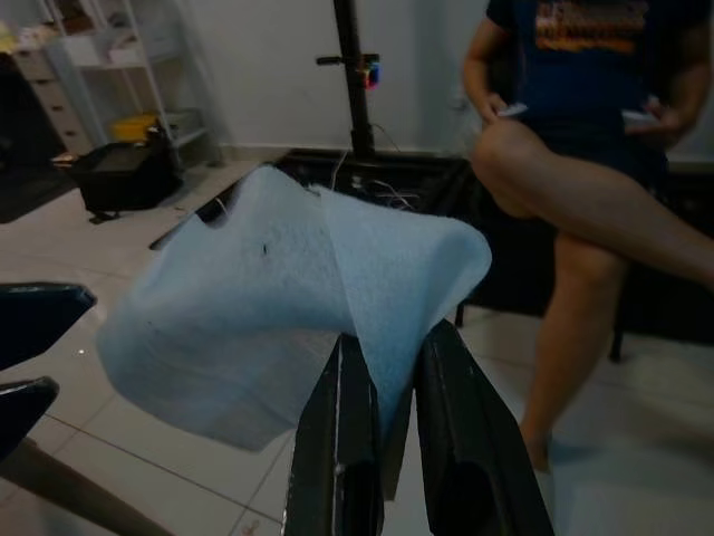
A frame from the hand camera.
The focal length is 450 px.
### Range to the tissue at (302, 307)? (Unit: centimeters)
Approximately 9.4 centimeters.

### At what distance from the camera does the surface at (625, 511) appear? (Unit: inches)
Looks like 32.2 inches.

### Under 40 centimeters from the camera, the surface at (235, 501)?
no

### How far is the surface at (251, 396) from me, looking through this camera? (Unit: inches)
I'd estimate 5.1 inches.

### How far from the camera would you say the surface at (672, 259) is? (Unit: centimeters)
Depth: 63.8 centimeters.

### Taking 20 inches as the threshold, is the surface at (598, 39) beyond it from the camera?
yes

